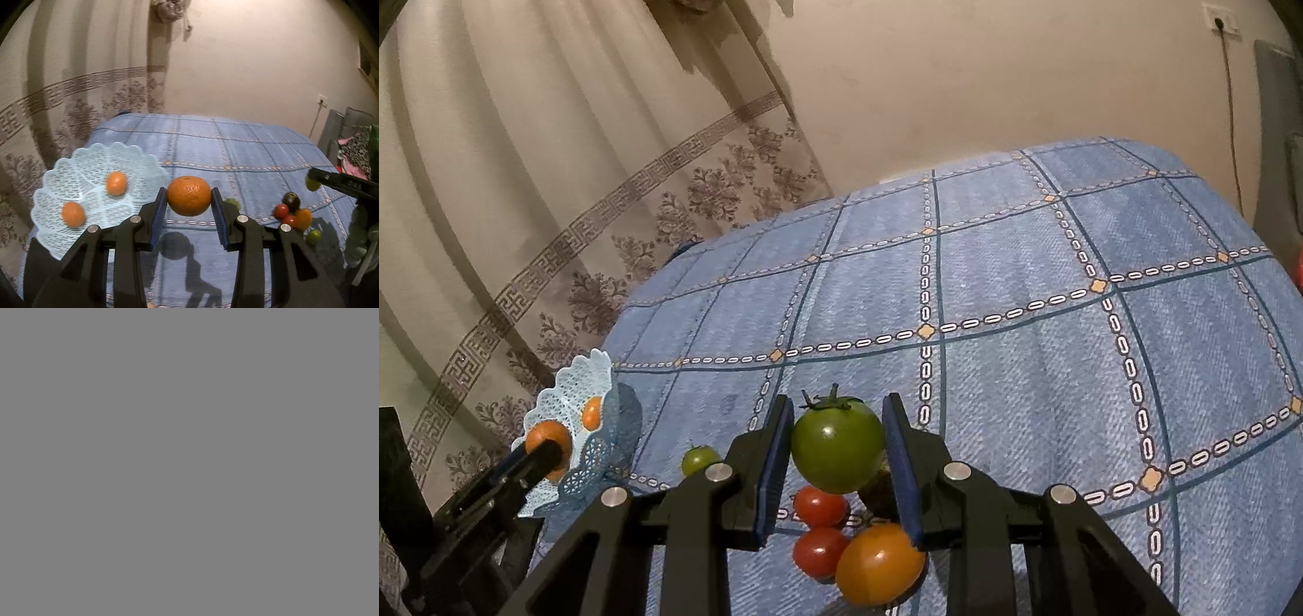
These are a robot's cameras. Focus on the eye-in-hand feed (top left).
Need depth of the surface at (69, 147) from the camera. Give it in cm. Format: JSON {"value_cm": 26.5}
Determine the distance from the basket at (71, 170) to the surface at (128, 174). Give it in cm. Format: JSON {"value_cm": 11.4}
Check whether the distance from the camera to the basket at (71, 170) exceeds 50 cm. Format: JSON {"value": false}
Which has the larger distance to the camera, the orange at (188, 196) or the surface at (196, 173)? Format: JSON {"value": "surface at (196, 173)"}
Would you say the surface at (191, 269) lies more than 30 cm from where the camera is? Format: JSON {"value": false}
